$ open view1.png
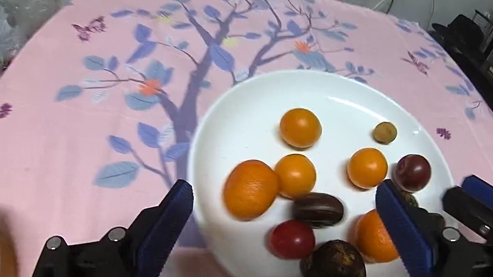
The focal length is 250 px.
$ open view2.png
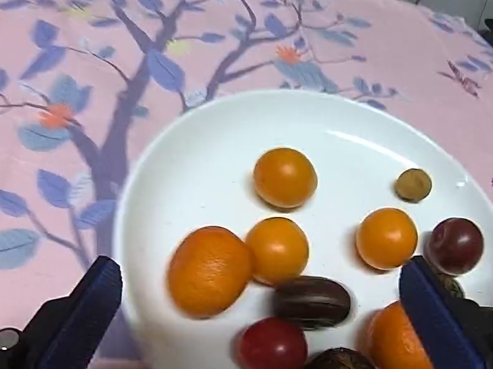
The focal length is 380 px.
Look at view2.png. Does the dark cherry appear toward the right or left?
right
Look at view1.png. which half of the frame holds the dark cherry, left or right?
right
